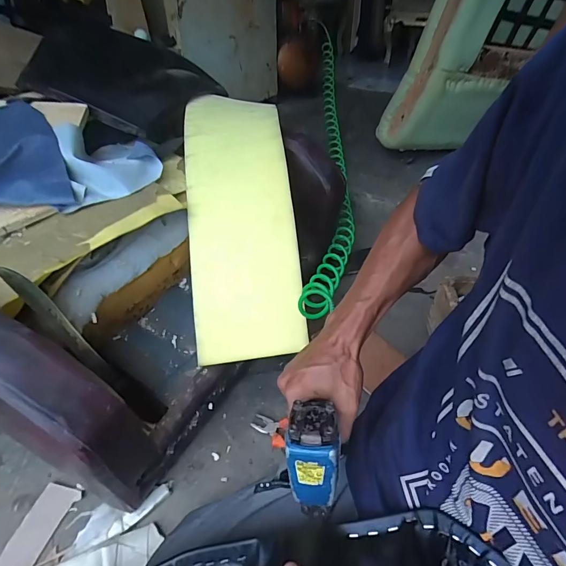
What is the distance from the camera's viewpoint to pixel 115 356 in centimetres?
68.3

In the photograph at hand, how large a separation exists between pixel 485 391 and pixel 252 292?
49.3cm

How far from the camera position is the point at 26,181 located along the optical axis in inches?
24.27

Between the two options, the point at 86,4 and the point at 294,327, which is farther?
the point at 86,4

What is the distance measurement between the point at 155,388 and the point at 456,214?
0.56m

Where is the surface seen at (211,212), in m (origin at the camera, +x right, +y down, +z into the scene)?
(-0.139, -0.140, 0.726)

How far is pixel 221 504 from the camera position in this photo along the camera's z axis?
0.54m

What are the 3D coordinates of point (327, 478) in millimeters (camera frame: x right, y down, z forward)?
(40, 175, 331)

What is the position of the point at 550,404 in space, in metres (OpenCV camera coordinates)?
(0.158, 0.071, 0.211)

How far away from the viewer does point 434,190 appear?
384 mm

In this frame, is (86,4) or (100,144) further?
(86,4)

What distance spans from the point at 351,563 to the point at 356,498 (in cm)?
8.9

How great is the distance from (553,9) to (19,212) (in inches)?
68.36

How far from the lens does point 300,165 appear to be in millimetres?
783

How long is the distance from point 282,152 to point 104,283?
43.1cm

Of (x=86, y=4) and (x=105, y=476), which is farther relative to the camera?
(x=86, y=4)

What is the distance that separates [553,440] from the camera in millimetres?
214

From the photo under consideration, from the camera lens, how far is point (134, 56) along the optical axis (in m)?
1.05

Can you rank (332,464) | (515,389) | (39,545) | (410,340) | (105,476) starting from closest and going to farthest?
1. (515,389)
2. (332,464)
3. (105,476)
4. (39,545)
5. (410,340)

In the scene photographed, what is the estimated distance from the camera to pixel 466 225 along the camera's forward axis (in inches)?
13.23

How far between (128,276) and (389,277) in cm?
48.8

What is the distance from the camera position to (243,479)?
2.285 ft

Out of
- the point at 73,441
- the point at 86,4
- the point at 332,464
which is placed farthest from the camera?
the point at 86,4
